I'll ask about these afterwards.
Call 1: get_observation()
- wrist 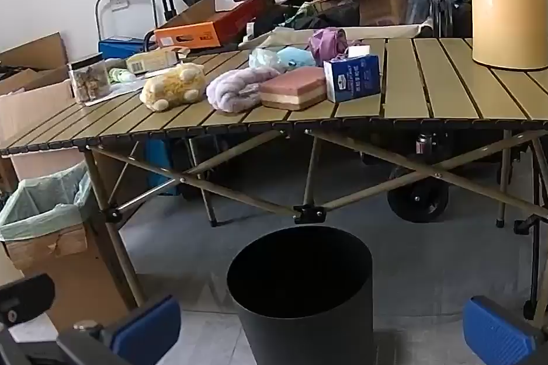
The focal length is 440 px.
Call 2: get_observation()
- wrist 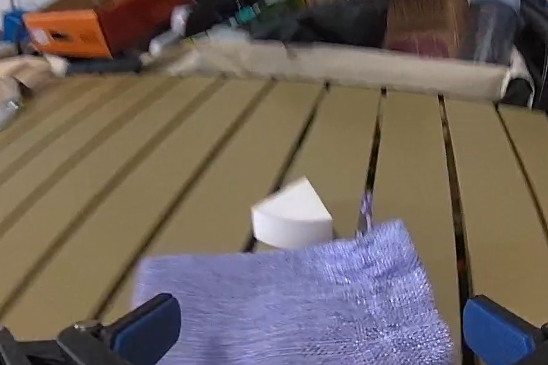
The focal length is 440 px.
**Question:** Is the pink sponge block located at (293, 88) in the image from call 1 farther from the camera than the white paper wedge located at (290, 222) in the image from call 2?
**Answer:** yes

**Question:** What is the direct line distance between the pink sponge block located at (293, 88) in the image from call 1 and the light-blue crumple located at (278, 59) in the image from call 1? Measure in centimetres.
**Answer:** 14.1

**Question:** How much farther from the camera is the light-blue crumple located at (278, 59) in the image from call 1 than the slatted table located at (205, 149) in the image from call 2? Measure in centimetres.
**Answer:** 32.4

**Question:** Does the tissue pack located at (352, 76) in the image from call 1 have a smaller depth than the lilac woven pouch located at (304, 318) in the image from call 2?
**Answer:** no

